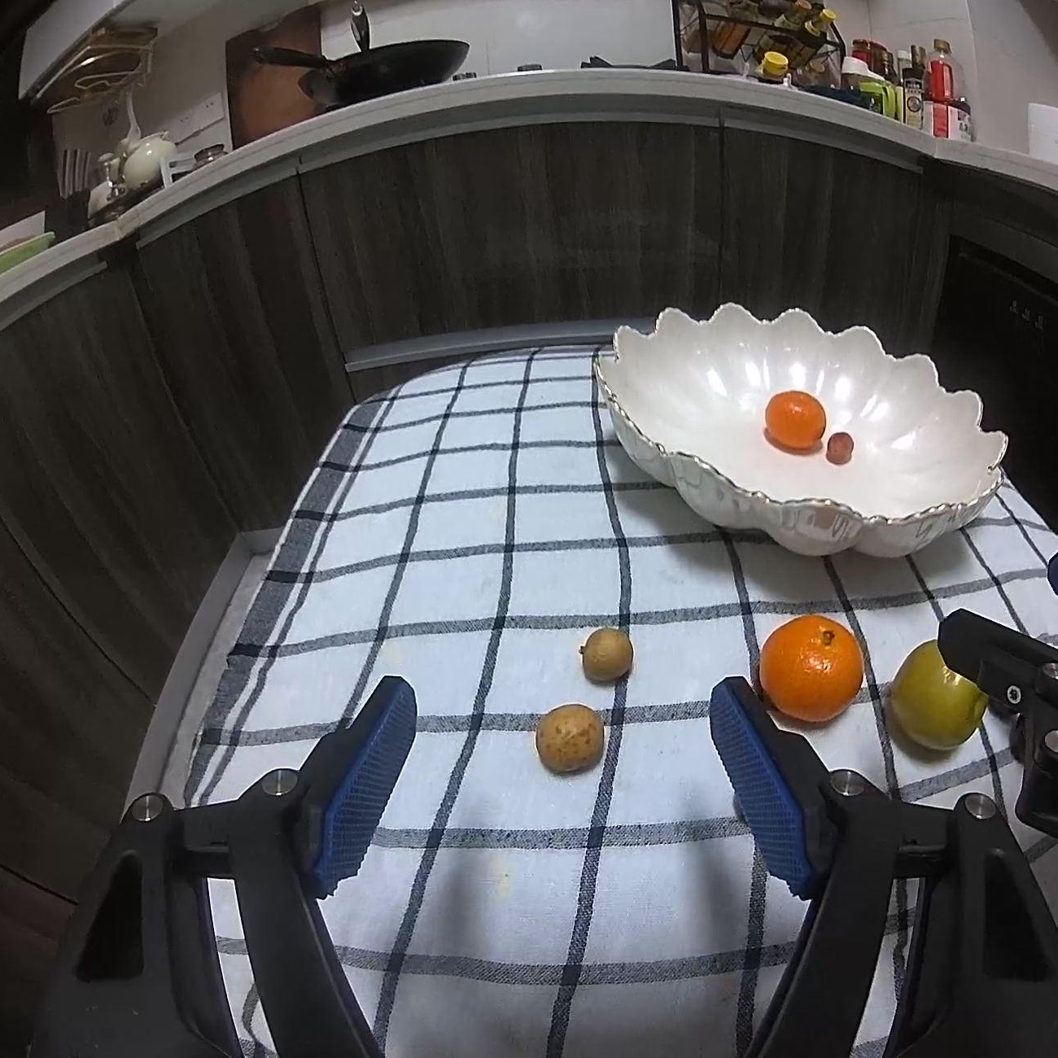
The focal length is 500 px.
Teleop here, how wide is the small speckled brown fruit at 570,732 so I can set the jaws? Answer in centimeters. Number only. 2.5
How far does the checked cloth lie from the point of view of this shot? Answer in centimeters. Number only. 30.0
In terms of distance to the camera, which is greater: the small speckled brown fruit at 570,732 or the white scalloped bowl? white scalloped bowl
